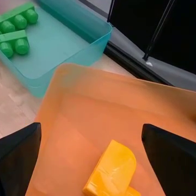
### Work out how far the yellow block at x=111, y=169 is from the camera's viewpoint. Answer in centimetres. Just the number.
19.2

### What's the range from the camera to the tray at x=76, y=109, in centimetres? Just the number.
30.1

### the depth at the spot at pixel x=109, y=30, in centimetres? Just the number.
33.0

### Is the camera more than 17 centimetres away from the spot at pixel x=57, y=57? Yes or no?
yes

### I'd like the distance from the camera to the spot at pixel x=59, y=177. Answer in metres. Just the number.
0.240

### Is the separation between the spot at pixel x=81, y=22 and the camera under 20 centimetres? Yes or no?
no

